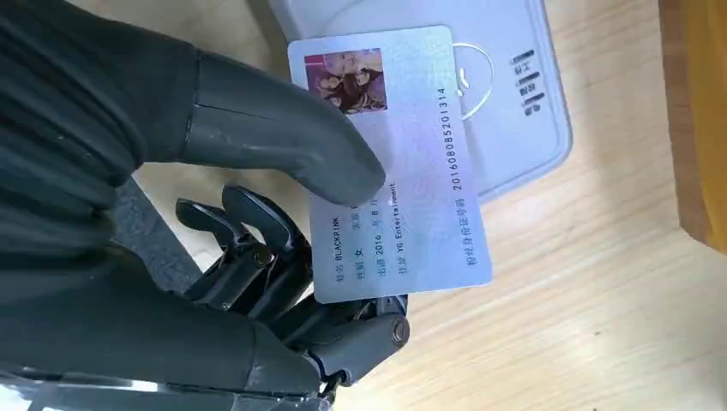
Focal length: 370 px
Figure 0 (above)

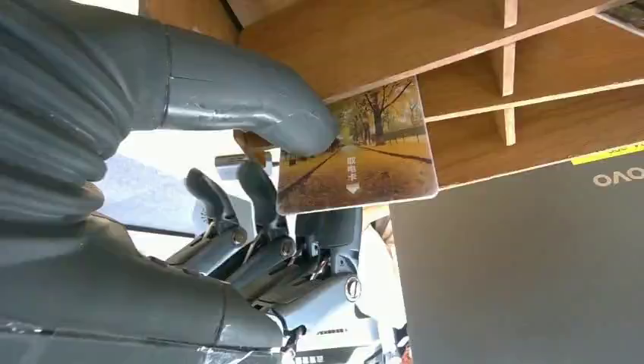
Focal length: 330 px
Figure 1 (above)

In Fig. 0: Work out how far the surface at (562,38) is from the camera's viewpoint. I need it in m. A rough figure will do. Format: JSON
{"answer_m": 0.18}
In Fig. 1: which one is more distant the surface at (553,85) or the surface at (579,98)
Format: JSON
{"answer": "surface at (579,98)"}
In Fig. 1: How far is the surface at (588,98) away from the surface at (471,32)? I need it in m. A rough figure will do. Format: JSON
{"answer_m": 0.07}
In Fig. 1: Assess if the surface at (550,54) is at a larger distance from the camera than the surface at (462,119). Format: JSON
{"answer": false}
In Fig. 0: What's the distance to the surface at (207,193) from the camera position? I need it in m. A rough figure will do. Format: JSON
{"answer_m": 0.20}
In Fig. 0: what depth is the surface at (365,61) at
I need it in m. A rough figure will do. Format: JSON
{"answer_m": 0.15}
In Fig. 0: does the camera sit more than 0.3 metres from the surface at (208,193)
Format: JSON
{"answer": false}
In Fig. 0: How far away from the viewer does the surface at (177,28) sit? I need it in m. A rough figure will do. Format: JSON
{"answer_m": 0.18}
